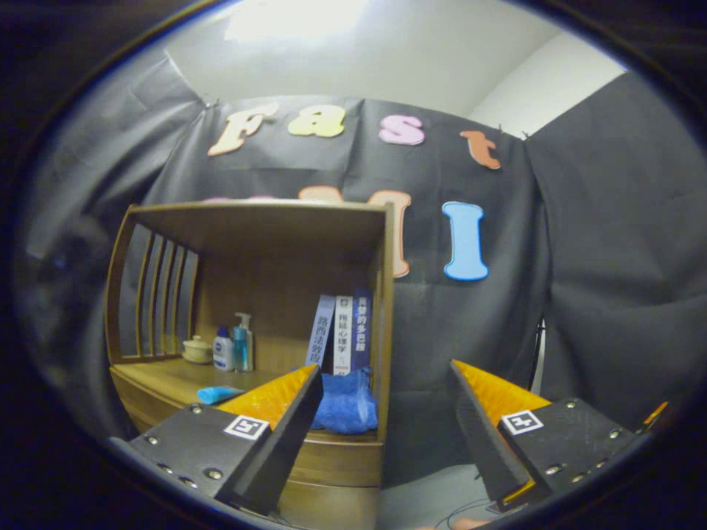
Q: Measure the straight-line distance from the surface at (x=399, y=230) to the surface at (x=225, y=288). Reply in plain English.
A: Looks like 575 millimeters.
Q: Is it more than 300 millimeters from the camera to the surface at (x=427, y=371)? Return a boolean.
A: True
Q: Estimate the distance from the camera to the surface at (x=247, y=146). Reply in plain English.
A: Somewhere near 781 millimeters.
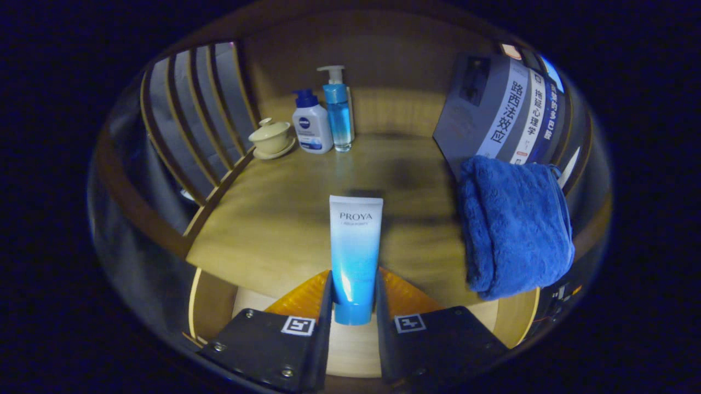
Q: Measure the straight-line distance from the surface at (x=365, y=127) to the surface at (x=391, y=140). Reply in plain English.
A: Looks like 68 millimeters.
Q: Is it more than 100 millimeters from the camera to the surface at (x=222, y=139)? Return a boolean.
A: True
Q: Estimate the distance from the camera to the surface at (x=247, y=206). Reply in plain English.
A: Somewhere near 233 millimeters.
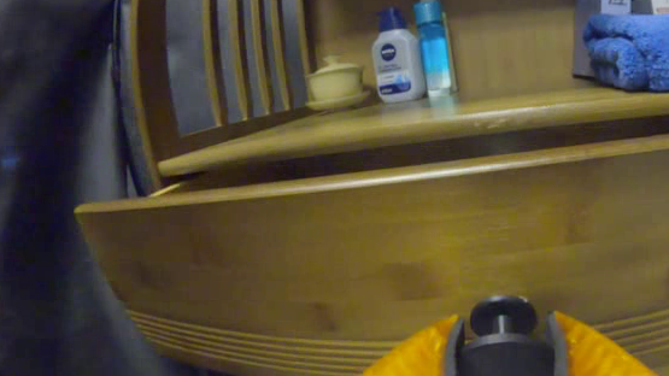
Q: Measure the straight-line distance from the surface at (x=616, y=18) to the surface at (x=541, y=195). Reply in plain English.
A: Looks like 212 millimeters.
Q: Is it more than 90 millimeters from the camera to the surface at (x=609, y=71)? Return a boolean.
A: True
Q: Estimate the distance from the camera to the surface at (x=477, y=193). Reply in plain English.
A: Somewhere near 154 millimeters.
